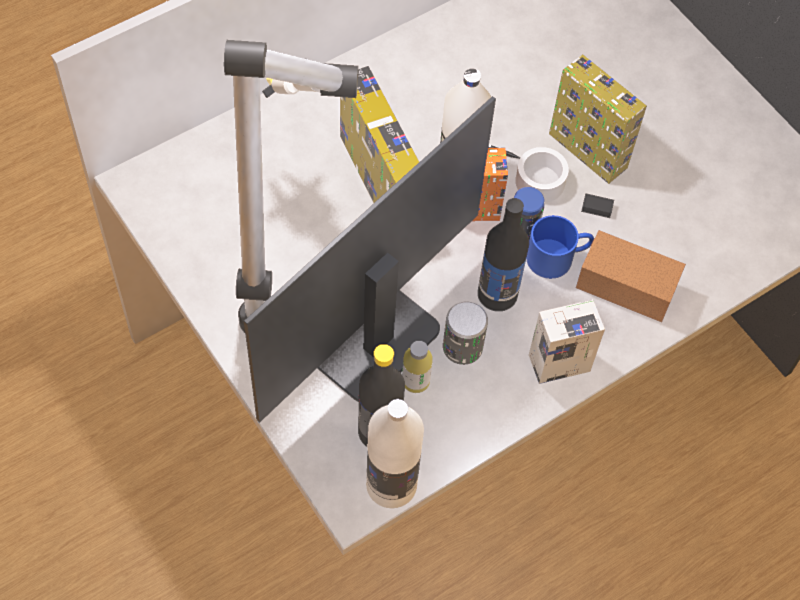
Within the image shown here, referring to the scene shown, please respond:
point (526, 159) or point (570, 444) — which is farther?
point (570, 444)

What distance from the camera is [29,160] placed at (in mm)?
3552

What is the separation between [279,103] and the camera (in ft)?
9.22

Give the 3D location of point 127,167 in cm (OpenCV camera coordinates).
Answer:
(-52.9, -25.7, 272.4)

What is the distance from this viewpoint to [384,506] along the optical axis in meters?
2.40

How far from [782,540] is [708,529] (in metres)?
0.17

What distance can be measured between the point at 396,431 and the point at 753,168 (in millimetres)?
1036

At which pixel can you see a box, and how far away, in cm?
[374, 137], 253.8 cm

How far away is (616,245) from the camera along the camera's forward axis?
2.58 m

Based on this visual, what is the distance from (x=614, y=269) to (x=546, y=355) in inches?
9.51

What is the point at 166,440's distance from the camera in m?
3.19

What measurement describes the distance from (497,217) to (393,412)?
658 millimetres

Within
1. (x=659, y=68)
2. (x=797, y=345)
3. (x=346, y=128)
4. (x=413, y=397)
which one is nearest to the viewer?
(x=413, y=397)

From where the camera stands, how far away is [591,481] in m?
3.18

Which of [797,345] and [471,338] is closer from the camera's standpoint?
[471,338]

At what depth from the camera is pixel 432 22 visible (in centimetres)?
292.8

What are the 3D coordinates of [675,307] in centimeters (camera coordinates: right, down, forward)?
(51.3, 1.4, 261.5)

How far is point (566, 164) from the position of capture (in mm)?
2706
